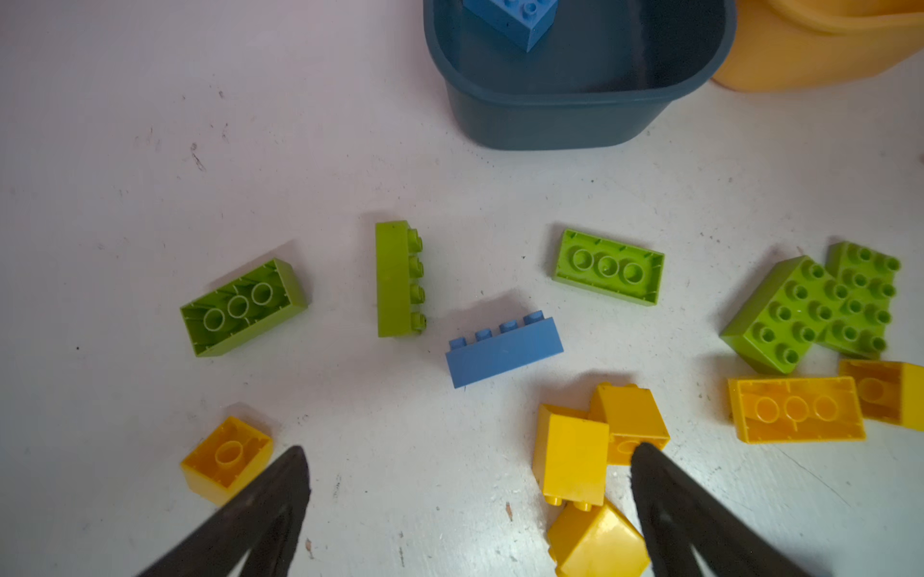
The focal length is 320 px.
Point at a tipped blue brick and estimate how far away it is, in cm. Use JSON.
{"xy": [502, 350], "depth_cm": 17.9}
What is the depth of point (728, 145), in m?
0.227
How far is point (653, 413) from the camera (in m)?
0.179
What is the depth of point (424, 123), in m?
0.236
